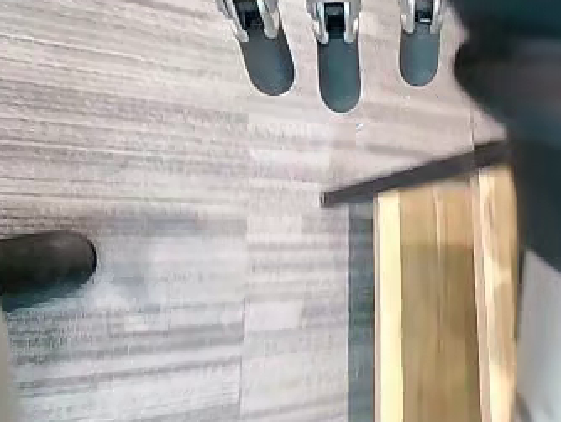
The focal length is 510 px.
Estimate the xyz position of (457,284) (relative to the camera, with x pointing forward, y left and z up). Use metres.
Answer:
(0.590, -0.212, -0.089)

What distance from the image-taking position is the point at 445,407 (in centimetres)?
57.3

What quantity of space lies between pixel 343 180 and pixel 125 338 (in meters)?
0.306

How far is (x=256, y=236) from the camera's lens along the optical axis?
0.614 meters

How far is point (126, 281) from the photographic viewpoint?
22.06 inches

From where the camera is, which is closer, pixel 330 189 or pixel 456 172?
pixel 456 172

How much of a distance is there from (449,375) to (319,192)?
0.267 meters

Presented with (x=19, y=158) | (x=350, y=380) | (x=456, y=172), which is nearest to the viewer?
(x=456, y=172)

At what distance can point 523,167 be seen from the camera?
0.060 meters

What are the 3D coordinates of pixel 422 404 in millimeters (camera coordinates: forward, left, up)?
(564, -159, -213)

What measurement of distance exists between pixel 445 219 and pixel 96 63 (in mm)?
421

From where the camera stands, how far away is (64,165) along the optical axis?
0.544m

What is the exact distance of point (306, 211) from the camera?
0.642 meters

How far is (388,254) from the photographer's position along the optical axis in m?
0.570

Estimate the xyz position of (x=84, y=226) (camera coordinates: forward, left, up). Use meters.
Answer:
(0.549, 0.189, -0.012)

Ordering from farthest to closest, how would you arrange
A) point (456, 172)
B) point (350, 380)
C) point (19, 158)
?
1. point (350, 380)
2. point (19, 158)
3. point (456, 172)

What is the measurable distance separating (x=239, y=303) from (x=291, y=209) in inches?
4.91

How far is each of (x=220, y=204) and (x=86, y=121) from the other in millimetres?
160

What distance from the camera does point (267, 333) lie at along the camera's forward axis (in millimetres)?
613

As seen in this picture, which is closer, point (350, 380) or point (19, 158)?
point (19, 158)

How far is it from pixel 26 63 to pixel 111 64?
2.95 inches

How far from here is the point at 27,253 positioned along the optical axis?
0.495 m

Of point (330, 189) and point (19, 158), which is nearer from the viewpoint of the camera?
point (19, 158)
